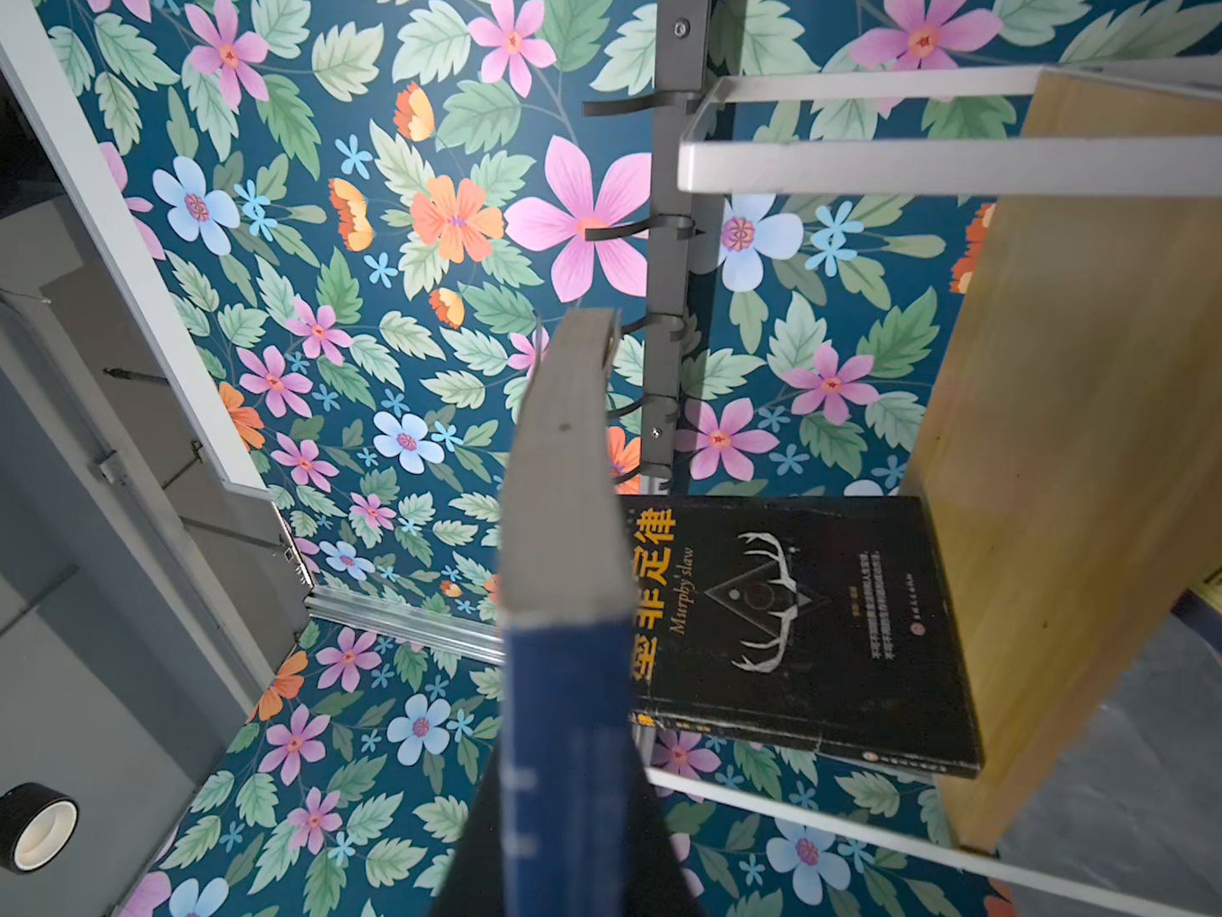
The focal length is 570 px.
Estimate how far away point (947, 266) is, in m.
0.411
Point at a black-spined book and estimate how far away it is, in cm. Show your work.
Location: (795, 623)
Endpoints: (800, 748), (801, 498)
Apparent span = sqrt((801 - 800)**2 + (748 - 498)**2) = 250 px
Physical span ~ 14.4 cm
Depth = focal length * physical span / apparent span = 570 * 14.4 / 250 = 32.8 cm
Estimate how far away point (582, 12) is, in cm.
38.5
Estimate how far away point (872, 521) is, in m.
0.349
